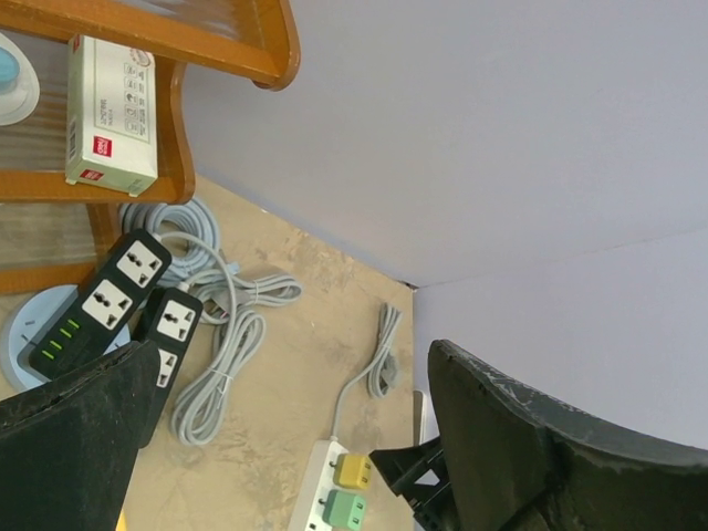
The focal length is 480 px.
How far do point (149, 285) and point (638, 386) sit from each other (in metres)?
0.702

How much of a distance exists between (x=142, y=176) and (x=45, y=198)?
0.064 m

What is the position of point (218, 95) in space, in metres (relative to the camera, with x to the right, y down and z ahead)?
(-0.139, -0.173, 0.476)

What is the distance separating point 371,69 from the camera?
0.447 m

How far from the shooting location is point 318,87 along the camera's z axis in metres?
0.469

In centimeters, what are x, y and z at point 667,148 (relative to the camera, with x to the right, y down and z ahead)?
(35.5, -13.3, 56.8)

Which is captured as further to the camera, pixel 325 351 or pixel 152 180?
pixel 325 351

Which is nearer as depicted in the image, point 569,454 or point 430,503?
point 569,454

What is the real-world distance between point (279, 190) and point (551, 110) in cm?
34.4

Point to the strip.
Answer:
(313, 514)

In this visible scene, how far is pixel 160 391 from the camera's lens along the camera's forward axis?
0.460 m

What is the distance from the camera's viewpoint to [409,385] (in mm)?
904

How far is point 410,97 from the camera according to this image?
0.485 meters

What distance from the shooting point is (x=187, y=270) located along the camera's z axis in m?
0.517

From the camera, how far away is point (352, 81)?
461 mm

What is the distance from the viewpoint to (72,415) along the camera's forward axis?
0.090m

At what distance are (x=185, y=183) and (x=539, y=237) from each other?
0.590 meters

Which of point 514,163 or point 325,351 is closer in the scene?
point 514,163
